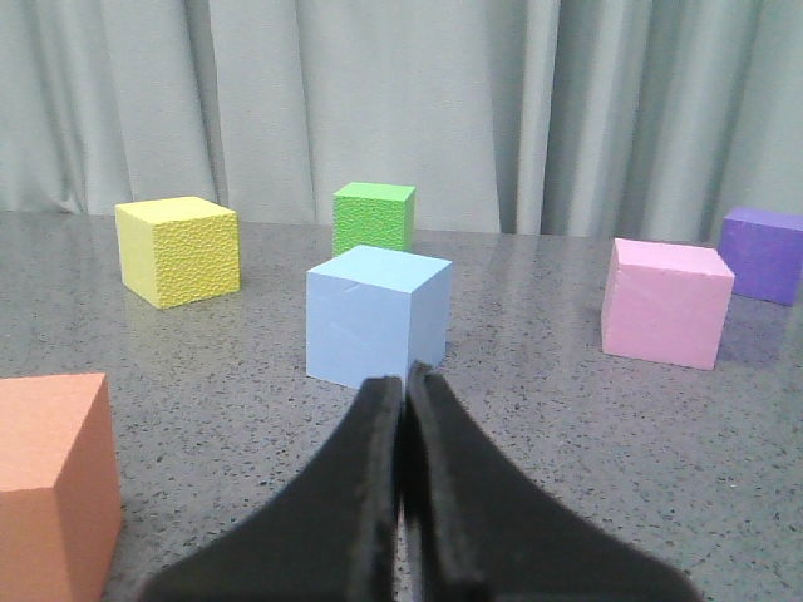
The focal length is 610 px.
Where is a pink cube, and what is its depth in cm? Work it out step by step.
Position in the image: (668, 291)
Edge pixels: (657, 361), (676, 245)
Apparent size = sqrt((676 - 657)^2 + (361 - 245)^2) = 118 px
True size: about 7.6 cm
Distance from the camera = focal length * true size / apparent size = 610 * 7.6 / 118 = 39.3 cm
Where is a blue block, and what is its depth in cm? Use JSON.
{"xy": [378, 301], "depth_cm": 30.5}
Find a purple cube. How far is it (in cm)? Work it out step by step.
Position in the image: (759, 241)
Edge pixels: (755, 297), (766, 210)
Apparent size = sqrt((766 - 755)^2 + (297 - 210)^2) = 88 px
True size: about 7.3 cm
Distance from the camera = focal length * true size / apparent size = 610 * 7.3 / 88 = 50.6 cm
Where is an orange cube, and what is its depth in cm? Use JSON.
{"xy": [59, 483], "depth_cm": 15.9}
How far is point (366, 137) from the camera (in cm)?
62.5
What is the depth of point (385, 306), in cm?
30.4
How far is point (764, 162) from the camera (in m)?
0.65
